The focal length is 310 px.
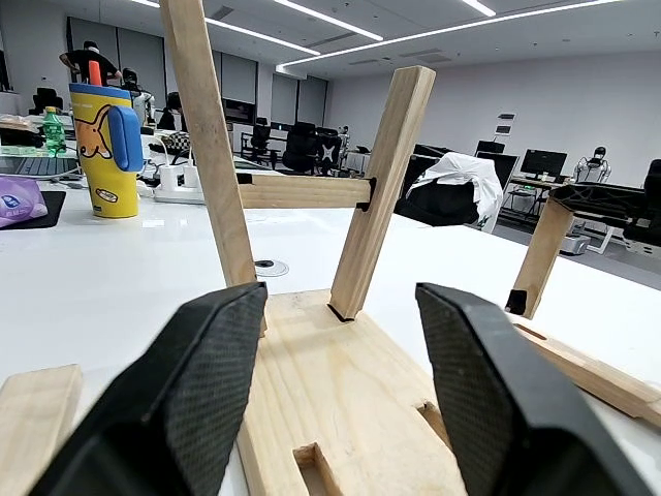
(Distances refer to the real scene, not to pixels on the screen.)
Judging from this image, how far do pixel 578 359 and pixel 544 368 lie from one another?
0.908 feet

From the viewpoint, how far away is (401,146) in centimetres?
25.8

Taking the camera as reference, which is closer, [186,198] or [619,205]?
[619,205]

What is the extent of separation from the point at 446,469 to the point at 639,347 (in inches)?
14.12

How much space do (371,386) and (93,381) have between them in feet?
0.634

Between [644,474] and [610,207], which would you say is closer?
[644,474]

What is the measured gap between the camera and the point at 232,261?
219 millimetres

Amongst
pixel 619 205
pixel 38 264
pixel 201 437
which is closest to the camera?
pixel 201 437

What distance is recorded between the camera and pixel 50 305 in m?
0.295

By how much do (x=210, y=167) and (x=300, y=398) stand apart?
154mm

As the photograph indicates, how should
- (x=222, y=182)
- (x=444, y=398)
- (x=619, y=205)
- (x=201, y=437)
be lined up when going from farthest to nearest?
(x=619, y=205) > (x=222, y=182) > (x=444, y=398) > (x=201, y=437)

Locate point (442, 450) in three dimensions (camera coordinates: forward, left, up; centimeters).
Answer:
(17.4, -5.8, -10.0)

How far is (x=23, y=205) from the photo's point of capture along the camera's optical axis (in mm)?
466

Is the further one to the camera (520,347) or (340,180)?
(340,180)

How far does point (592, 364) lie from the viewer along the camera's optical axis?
270 mm

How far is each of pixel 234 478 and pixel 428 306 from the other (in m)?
0.155

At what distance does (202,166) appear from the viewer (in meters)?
0.195

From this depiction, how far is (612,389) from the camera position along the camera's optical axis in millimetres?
254

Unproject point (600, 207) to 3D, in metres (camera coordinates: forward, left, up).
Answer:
(0.261, -0.219, 0.053)

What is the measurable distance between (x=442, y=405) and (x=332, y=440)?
0.360 feet

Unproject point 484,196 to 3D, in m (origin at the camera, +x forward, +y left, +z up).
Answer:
(1.775, -0.835, 0.418)

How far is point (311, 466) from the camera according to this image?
0.168m

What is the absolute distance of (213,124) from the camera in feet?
0.615
